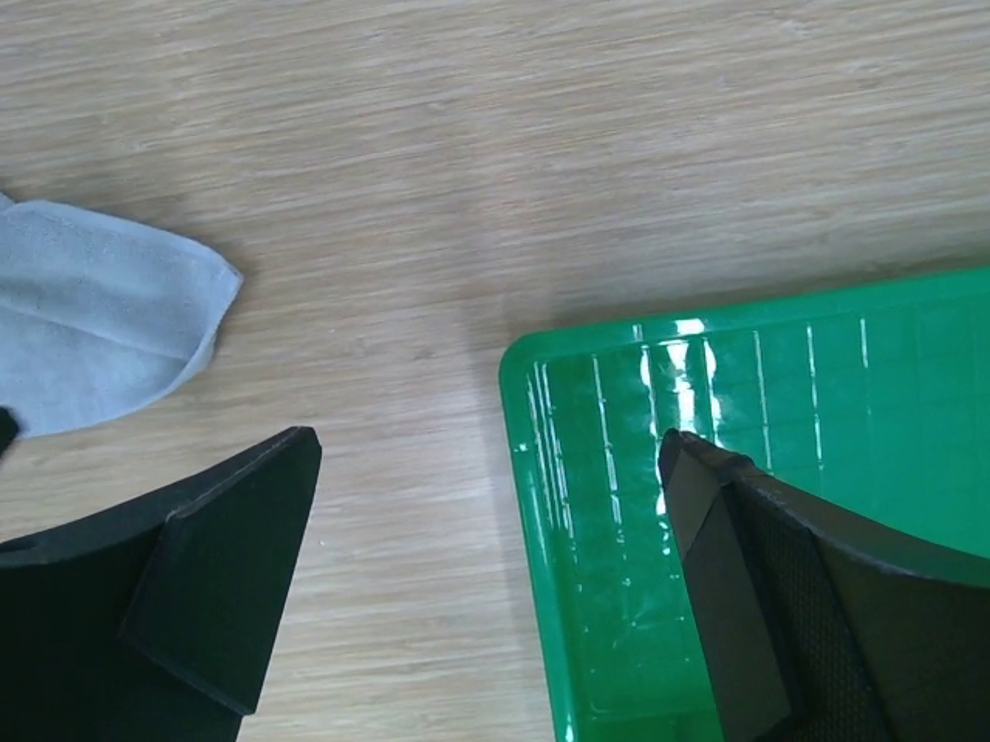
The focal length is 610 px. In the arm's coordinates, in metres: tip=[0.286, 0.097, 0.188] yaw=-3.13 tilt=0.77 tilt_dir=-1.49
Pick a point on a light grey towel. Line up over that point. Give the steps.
Light grey towel: pixel (115, 305)
Going straight down, the gripper lands at: (507, 383)
Error right in the image ≈ -0.208 m
Error up in the image ≈ 0.032 m
Image right, in the arm's axes = (cos(yaw), sin(yaw)) = (cos(-3.13), sin(-3.13)) = (-1.000, -0.012)
Image up, in the arm's axes = (-sin(yaw), cos(yaw)) = (0.012, -1.000)
Move = error right × image right + error up × image up = -0.208 × (-1.000, -0.012) + 0.032 × (0.012, -1.000) = (0.208, -0.030) m
Goal = tip + move = (0.286, 0.097) + (0.208, -0.030) = (0.494, 0.067) m
Distance to move = √(0.208² + (-0.030)²) = 0.210 m
Lined up before the move (within 0.02 m)? 0.210 ≥ 0.02, so no
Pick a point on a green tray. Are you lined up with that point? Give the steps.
Green tray: pixel (851, 390)
Going straight down, the gripper lands at: (507, 383)
Error right in the image ≈ 0.179 m
Error up in the image ≈ -0.008 m
Image right, in the arm's axes = (cos(yaw), sin(yaw)) = (cos(-3.13), sin(-3.13)) = (-1.000, -0.012)
Image up, in the arm's axes = (-sin(yaw), cos(yaw)) = (0.012, -1.000)
Move = error right × image right + error up × image up = 0.179 × (-1.000, -0.012) + (-0.008) × (0.012, -1.000) = (-0.179, 0.006) m
Goal = tip + move = (0.286, 0.097) + (-0.179, 0.006) = (0.107, 0.103) m
Distance to move = √((-0.179)² + 0.006²) = 0.179 m
Lined up (within 0.02 m)? 0.179 ≥ 0.02, so no
